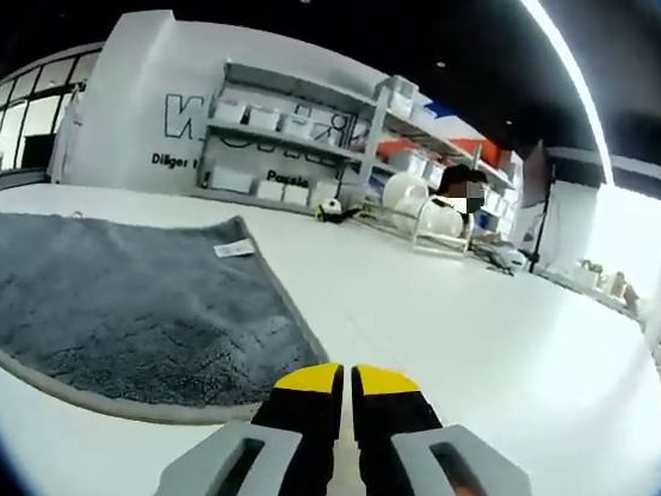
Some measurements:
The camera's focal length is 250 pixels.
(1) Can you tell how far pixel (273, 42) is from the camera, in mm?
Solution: 2072 millimetres
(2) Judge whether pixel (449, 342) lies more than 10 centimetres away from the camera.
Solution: yes
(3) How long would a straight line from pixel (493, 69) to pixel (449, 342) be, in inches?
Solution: 131.7 inches
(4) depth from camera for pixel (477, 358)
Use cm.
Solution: 19.0 centimetres
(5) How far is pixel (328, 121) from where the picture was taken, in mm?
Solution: 2594 millimetres
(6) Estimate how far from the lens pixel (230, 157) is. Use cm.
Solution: 234.8 centimetres
